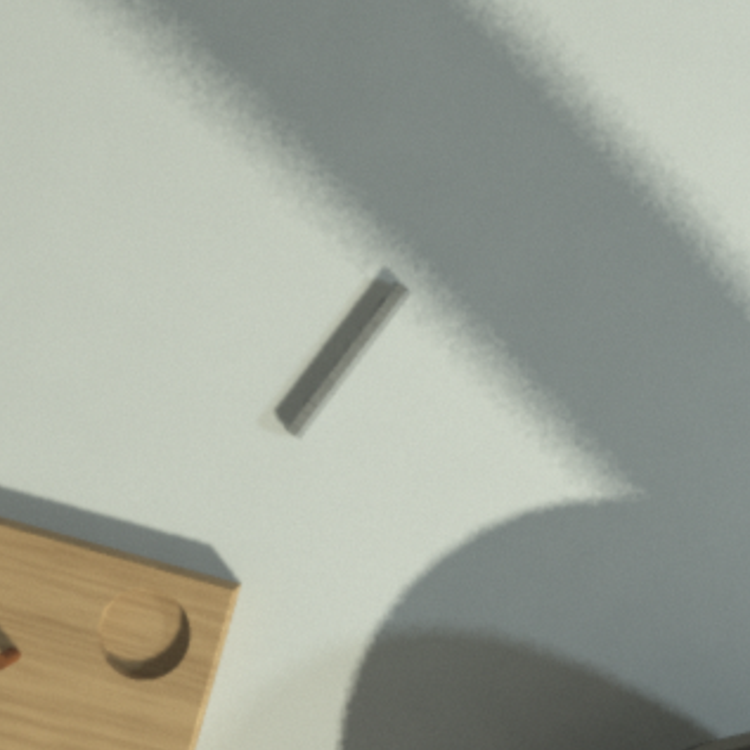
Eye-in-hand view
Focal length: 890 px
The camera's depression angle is 85°.
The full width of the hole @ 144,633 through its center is 1.0 inches.
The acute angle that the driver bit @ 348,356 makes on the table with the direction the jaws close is 52°.
